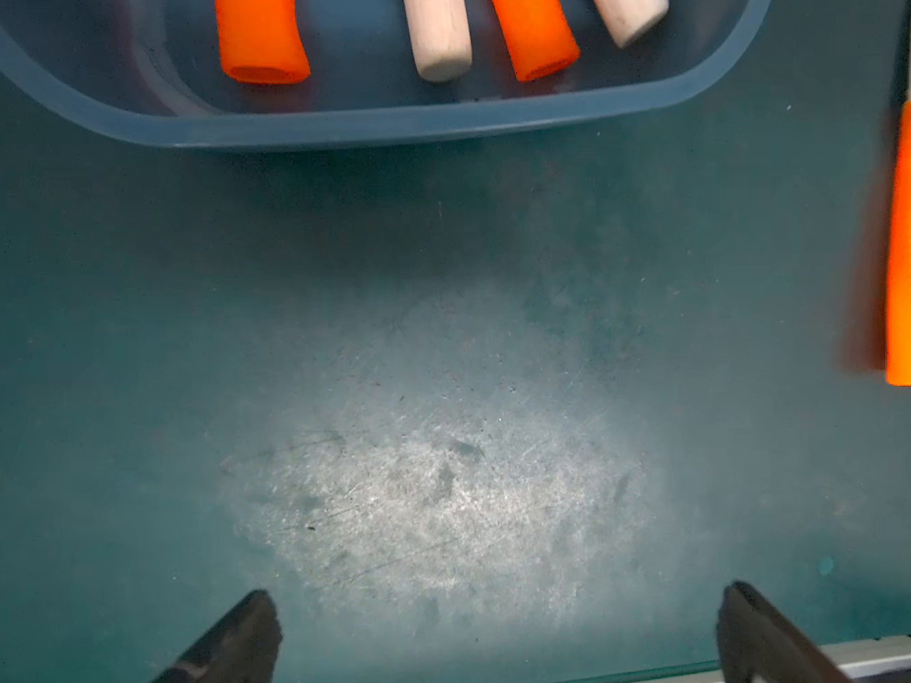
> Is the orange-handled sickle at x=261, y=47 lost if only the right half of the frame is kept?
yes
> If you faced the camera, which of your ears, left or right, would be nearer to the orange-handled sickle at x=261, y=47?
right
